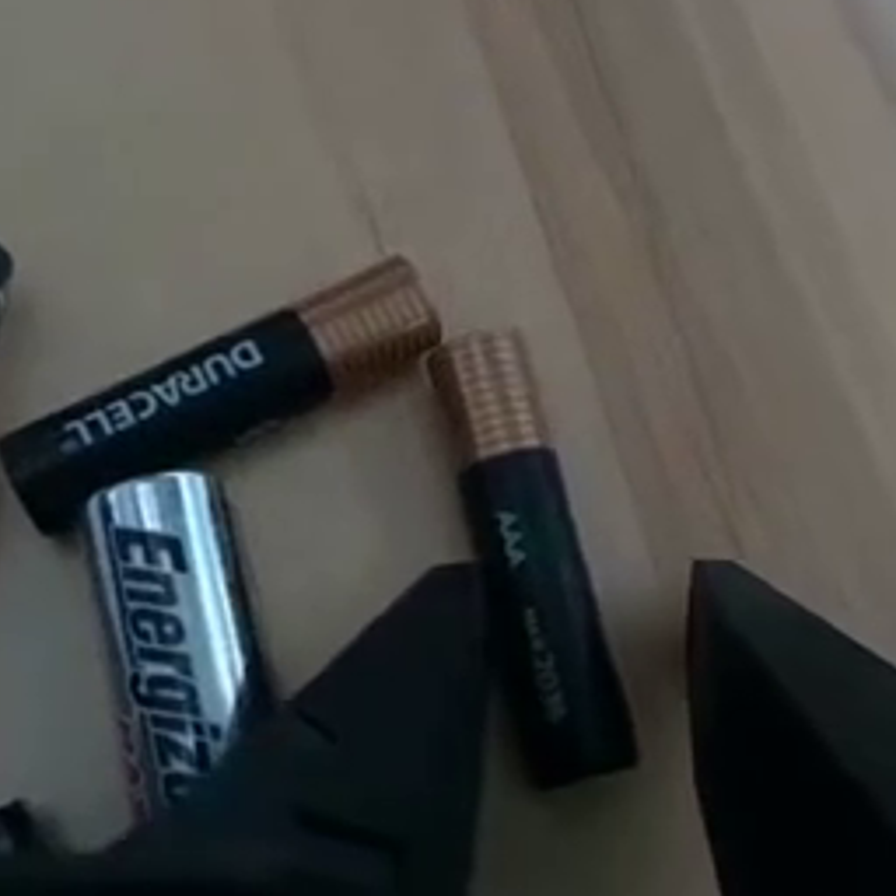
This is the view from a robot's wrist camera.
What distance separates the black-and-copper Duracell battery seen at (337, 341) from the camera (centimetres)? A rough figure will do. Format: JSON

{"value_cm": 11}

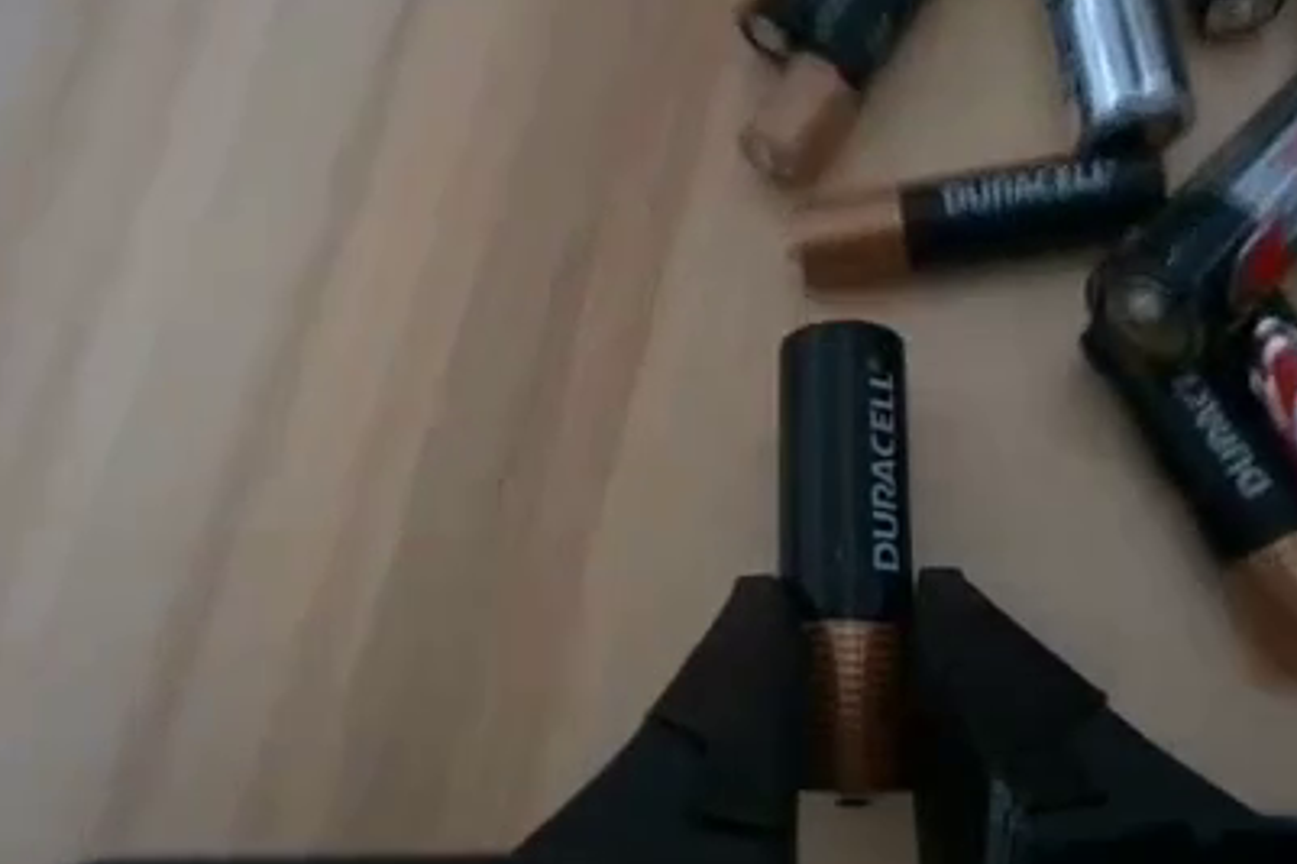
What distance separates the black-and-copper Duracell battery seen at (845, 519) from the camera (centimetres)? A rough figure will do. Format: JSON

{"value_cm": 10}

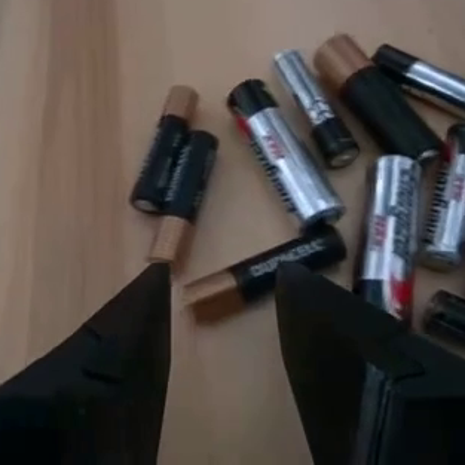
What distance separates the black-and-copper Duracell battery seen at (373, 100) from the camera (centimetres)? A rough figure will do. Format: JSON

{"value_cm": 14}

